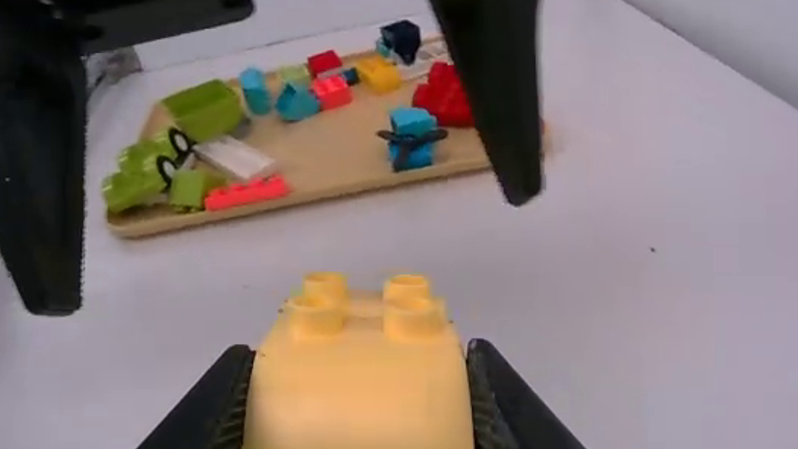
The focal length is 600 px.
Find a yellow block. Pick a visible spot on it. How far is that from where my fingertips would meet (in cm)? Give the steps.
Where the fingertips would meet: at (356, 375), depth ≈ 9.5 cm
Yellow block: at (358, 408), depth ≈ 8.1 cm
Forward = object depth − fingertip depth = 8.1 − 9.5 = -1.4 cm
Right of the fingertips ≈ 0.0 cm
Down from the fingertips ≈ 0.0 cm
Total distance = √(forward² + right² + down²) = √((-1.4)² + 0.0² + 0.0²) = 1.4 cm
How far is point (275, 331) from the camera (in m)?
0.097
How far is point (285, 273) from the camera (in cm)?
41.6
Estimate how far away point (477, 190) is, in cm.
45.8
